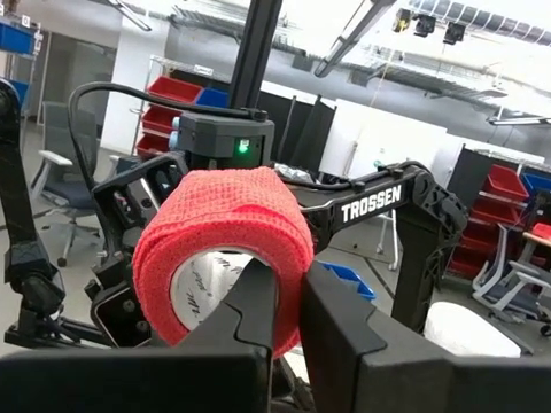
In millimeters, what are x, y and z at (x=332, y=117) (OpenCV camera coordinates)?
(668, -1065, 4490)

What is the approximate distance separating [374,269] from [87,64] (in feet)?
14.787

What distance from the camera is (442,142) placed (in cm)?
473.1

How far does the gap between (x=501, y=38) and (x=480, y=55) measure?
0.294 metres

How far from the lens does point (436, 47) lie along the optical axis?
4239 millimetres

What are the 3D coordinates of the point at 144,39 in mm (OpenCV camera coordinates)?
(-1743, -2207, 4774)

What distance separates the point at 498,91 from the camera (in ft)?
14.942

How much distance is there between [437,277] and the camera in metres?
0.530

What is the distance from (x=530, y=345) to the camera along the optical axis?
316.7 cm

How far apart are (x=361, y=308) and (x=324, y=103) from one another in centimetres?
442.2

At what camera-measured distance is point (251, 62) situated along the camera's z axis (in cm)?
49.1

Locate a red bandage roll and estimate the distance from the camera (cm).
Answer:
(222, 247), 9.1 cm

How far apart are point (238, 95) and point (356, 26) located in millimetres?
3219

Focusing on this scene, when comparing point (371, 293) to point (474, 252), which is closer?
point (371, 293)

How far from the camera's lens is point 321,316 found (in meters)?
0.076

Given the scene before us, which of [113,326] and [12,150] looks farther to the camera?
[12,150]

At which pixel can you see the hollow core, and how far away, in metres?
[210,287], 0.100 metres

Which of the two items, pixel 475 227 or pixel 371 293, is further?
pixel 475 227

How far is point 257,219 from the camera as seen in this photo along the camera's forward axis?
0.090 meters
